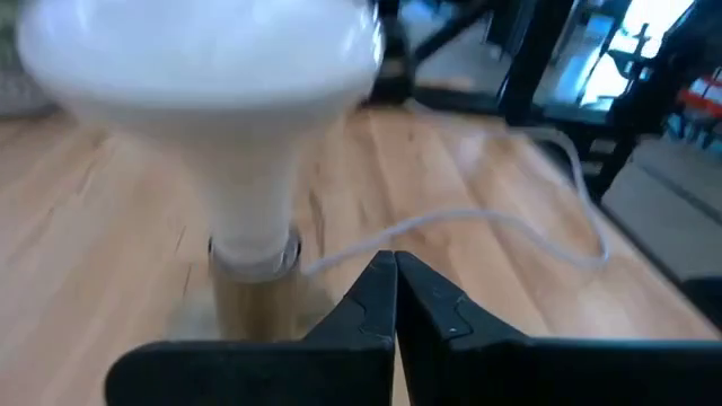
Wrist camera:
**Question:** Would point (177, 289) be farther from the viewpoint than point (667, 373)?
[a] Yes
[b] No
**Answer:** [a] Yes

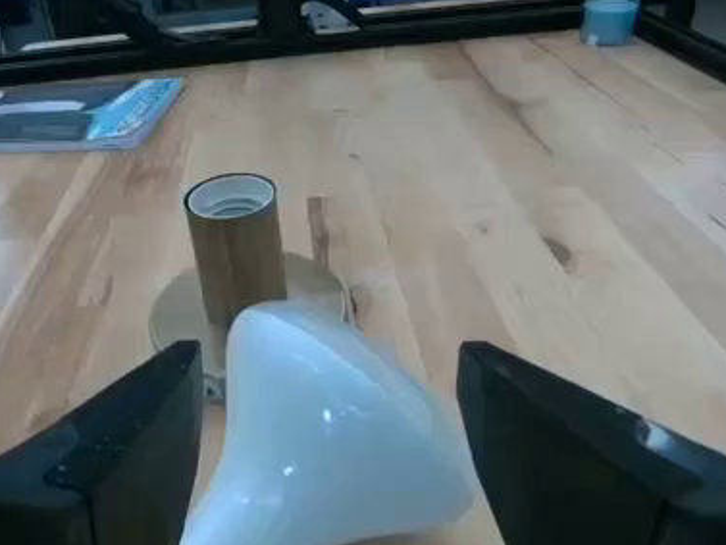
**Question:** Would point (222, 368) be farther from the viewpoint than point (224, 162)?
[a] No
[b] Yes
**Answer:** [a] No

